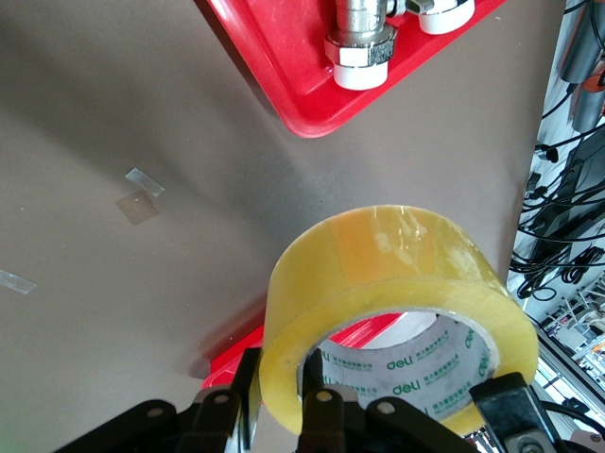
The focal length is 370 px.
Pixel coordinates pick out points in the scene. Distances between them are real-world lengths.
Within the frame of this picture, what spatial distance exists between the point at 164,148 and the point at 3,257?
0.14 meters

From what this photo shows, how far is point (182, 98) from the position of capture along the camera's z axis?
255 millimetres

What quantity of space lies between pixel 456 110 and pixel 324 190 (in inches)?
6.76

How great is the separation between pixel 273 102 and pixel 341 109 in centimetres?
6.2

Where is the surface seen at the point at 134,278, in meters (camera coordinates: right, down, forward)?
(-0.162, 0.046, 0.346)

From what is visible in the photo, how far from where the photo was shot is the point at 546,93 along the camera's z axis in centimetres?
46.0

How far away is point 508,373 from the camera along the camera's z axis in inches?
5.63

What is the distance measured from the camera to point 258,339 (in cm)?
49.1

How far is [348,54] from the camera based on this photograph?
0.25 metres

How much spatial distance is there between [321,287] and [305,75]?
0.21 metres

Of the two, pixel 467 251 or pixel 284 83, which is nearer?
pixel 467 251

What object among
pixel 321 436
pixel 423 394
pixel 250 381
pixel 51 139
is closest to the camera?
pixel 321 436

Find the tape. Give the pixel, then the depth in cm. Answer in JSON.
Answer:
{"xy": [397, 274], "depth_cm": 11.7}

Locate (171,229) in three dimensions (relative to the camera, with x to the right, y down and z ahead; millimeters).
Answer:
(-120, -1, 328)

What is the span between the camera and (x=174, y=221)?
1.059 feet

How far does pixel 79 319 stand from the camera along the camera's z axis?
0.35m

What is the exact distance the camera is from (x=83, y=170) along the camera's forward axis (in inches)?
10.05
